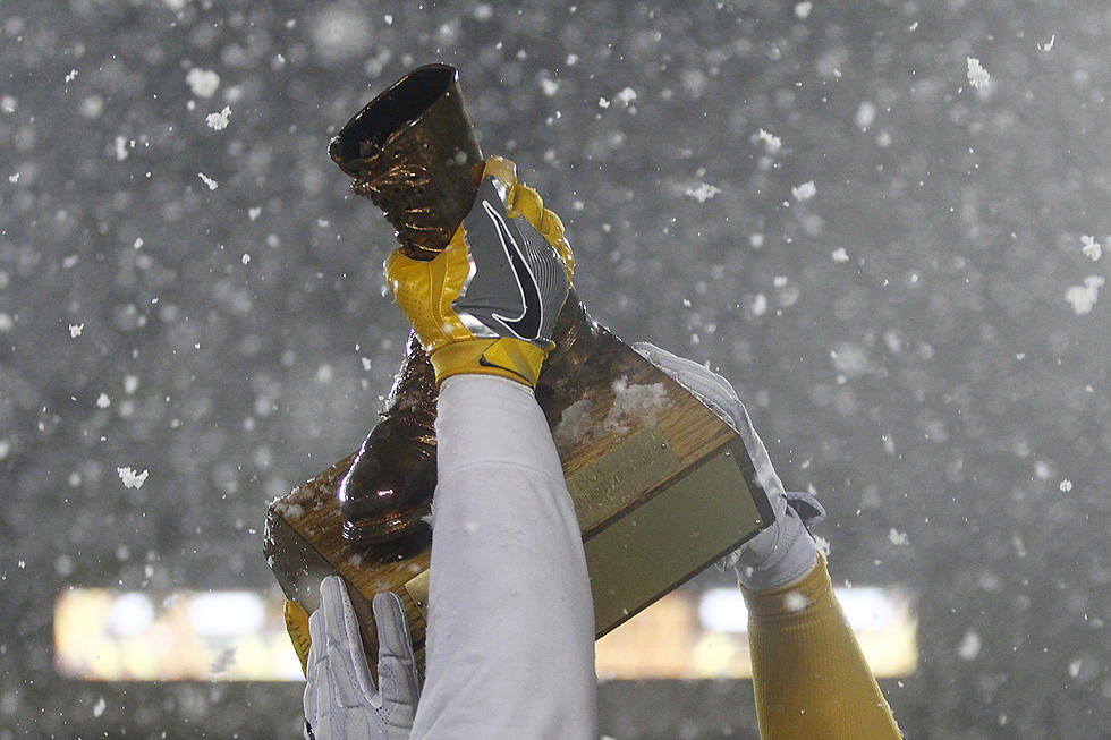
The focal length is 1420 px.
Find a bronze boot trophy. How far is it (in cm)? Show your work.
Position in the image: (582, 391)
Edges: (332, 142), (645, 604)
Size in the image = sqrt((645 - 332)**2 + (604 - 142)**2) = 558 px
Physical size ~ 38.3 cm
Depth = focal length * physical size / size in the image = 1420 * 38.3 / 558 = 97.5 cm
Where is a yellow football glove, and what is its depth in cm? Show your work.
Position in the image: (490, 283)
Edges: (456, 374), (526, 186)
Size in the image = sqrt((526 - 456)**2 + (374 - 186)**2) = 201 px
Physical size ~ 13.1 cm
Depth = focal length * physical size / size in the image = 1420 * 13.1 / 201 = 92.5 cm
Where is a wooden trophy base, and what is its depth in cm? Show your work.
Position in the image: (615, 487)
Edges: (271, 566), (747, 457)
Size in the image = sqrt((747 - 271)**2 + (566 - 457)**2) = 488 px
Physical size ~ 33.6 cm
Depth = focal length * physical size / size in the image = 1420 * 33.6 / 488 = 97.8 cm
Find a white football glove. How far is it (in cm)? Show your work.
Position in the image: (762, 462)
Edges: (646, 342), (800, 573)
Size in the image = sqrt((800 - 646)**2 + (573 - 342)**2) = 278 px
Physical size ~ 21.3 cm
Depth = focal length * physical size / size in the image = 1420 * 21.3 / 278 = 108.8 cm
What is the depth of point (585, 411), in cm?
102.4
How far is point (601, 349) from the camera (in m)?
1.061
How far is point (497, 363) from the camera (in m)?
0.899
